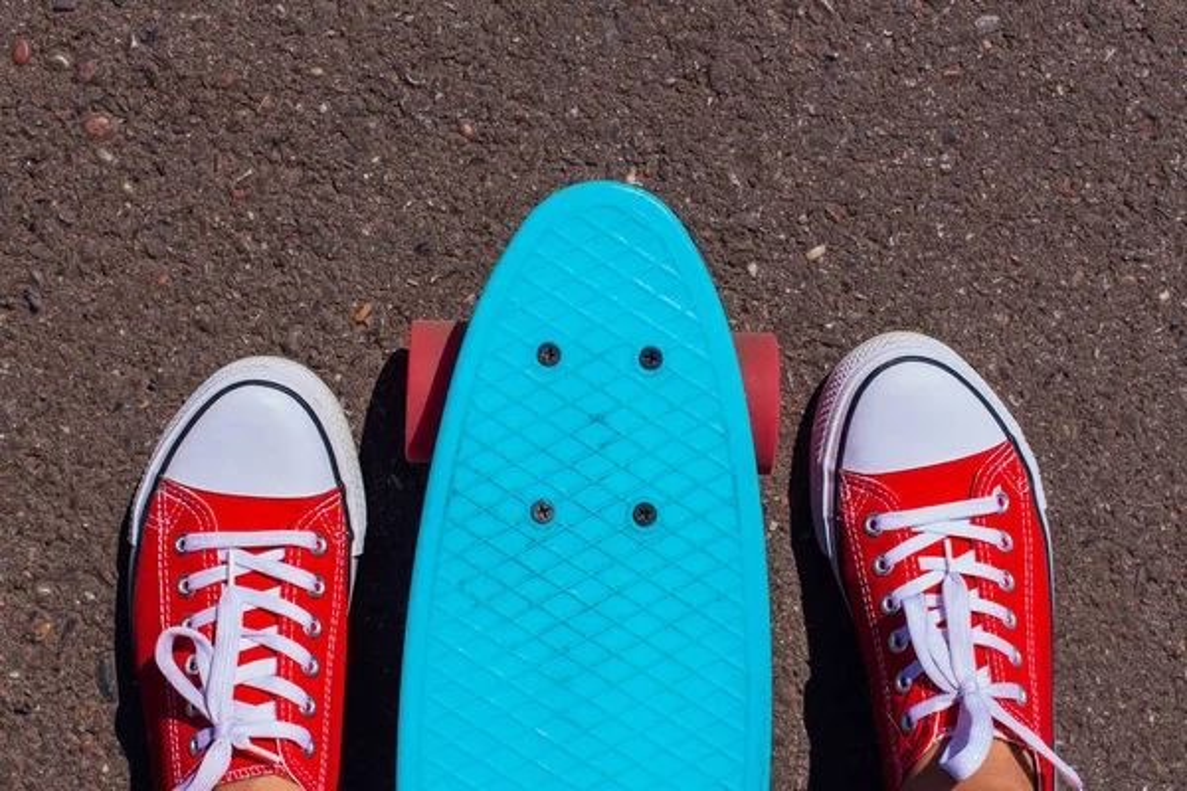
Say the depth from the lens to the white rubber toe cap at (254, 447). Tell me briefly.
Somewhere near 65.4 centimetres.

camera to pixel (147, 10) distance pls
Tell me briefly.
Close to 67.4 centimetres.

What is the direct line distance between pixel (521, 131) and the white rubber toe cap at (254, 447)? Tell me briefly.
Somewhere around 17.9 centimetres.

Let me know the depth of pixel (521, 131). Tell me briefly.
Roughly 67.5 centimetres from the viewpoint.

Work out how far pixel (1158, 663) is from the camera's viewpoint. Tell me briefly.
Somewhere near 68.2 centimetres.

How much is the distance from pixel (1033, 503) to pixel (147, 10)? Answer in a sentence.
My estimate is 44.2 centimetres.

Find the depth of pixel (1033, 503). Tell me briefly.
66.8 centimetres or so.

